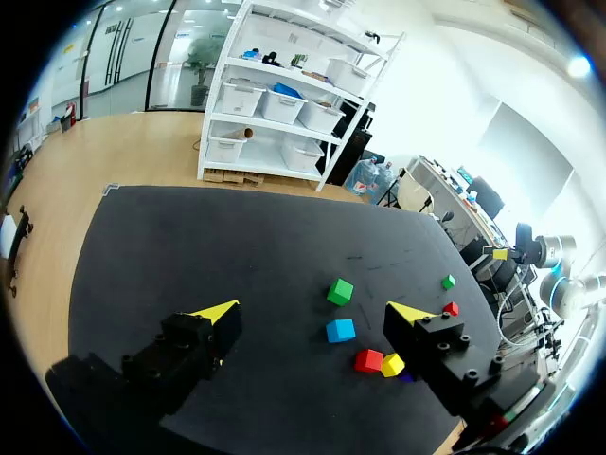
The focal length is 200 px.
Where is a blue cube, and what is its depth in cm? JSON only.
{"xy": [341, 330], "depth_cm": 25.7}
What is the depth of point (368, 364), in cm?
23.2
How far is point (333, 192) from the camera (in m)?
2.036
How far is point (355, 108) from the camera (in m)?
1.490
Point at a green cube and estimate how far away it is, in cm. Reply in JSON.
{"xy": [341, 292], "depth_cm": 30.4}
